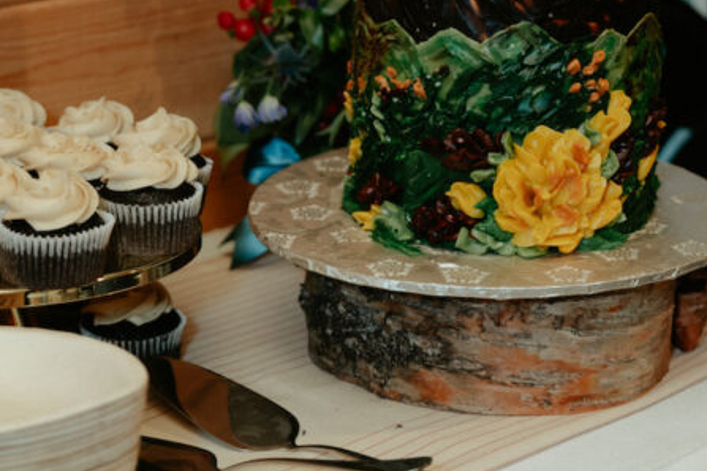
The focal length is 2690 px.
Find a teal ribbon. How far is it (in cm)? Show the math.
Pixel: (255, 176)
Endpoints: (234, 267), (275, 139)
Apparent size = sqrt((275 - 234)^2 + (267 - 139)^2) = 134 px
Real size: about 9.7 cm
Distance from the camera = focal length * real size / apparent size = 2690 * 9.7 / 134 = 194.7 cm
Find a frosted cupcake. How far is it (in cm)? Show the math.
Pixel: (151, 198)
Endpoints: (135, 136), (166, 256)
Apparent size = sqrt((166 - 135)^2 + (256 - 136)^2) = 124 px
Real size: about 7.8 cm
Distance from the camera = focal length * real size / apparent size = 2690 * 7.8 / 124 = 169.2 cm
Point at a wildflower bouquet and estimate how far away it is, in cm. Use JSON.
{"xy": [291, 19], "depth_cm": 192.4}
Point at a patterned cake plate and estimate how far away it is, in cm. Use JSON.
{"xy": [443, 272], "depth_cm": 160.8}
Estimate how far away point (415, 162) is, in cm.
164.6
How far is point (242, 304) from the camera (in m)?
1.83
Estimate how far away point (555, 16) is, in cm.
163.3
